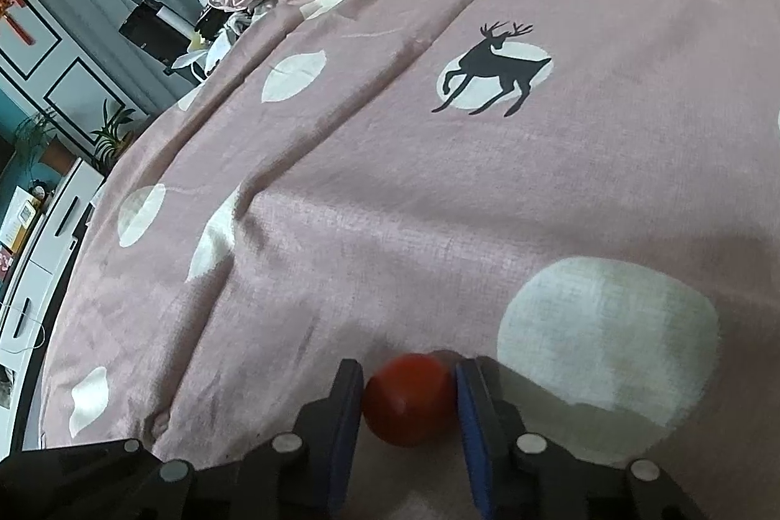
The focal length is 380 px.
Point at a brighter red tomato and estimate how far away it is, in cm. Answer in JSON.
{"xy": [408, 401], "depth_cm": 10.8}
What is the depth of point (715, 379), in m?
0.08
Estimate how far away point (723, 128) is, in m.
0.12
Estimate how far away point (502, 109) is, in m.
0.17
